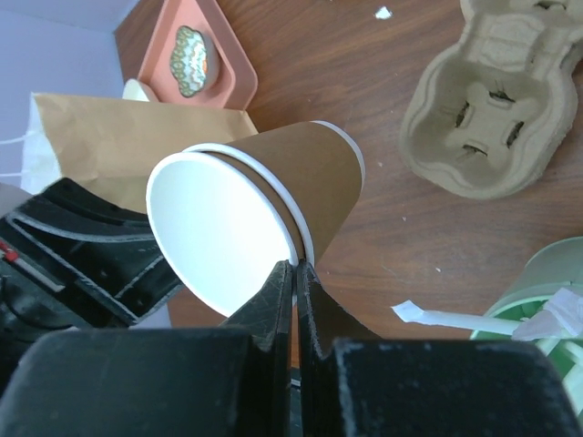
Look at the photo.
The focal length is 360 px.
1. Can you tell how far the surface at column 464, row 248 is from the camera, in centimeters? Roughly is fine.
~36 cm.
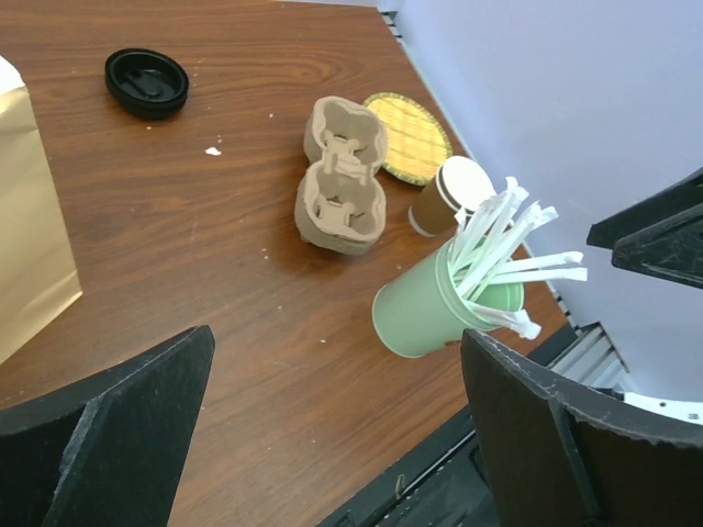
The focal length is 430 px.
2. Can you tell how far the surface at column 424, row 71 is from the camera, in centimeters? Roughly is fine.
~89 cm.
